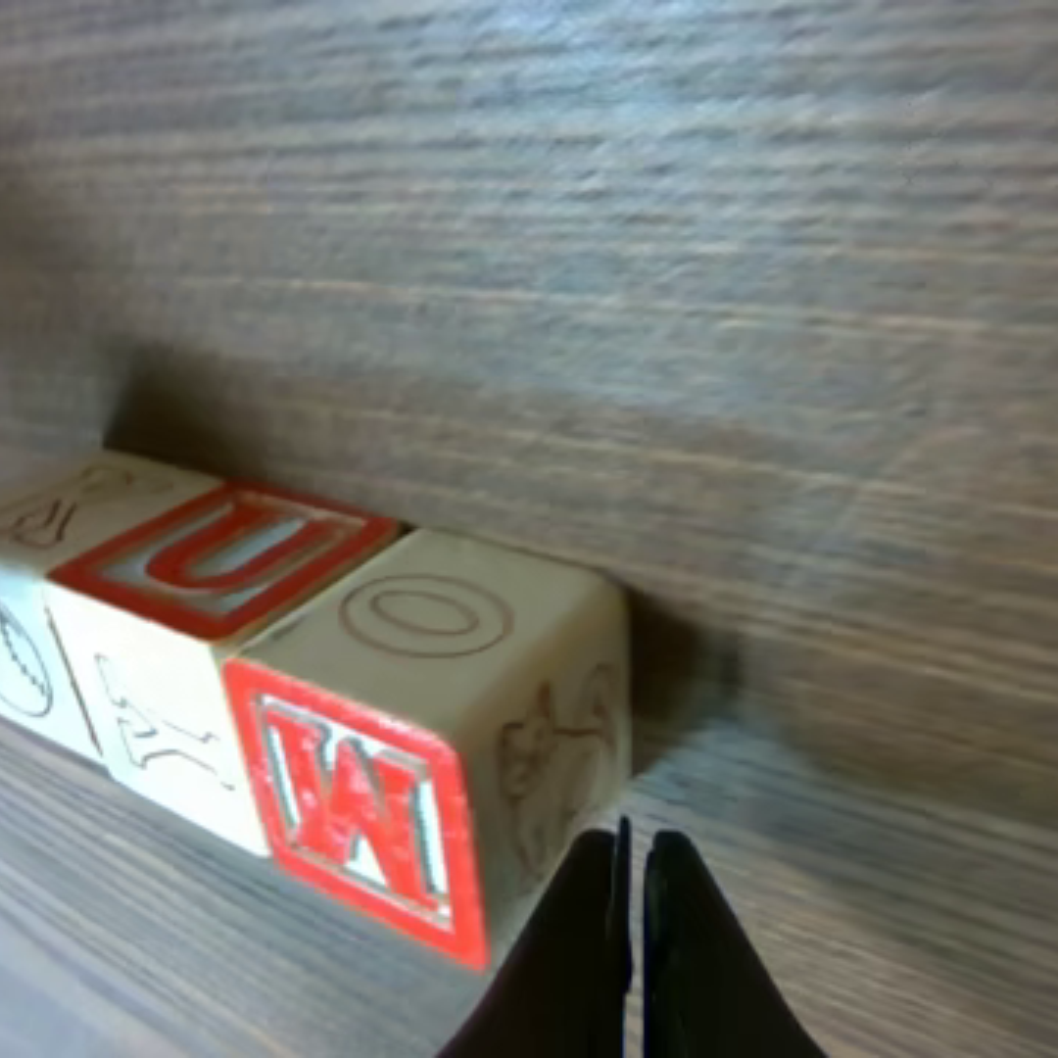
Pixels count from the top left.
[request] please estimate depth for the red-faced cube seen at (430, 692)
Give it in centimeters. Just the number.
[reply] 8.8
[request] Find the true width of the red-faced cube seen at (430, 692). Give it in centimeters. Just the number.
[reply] 4.0
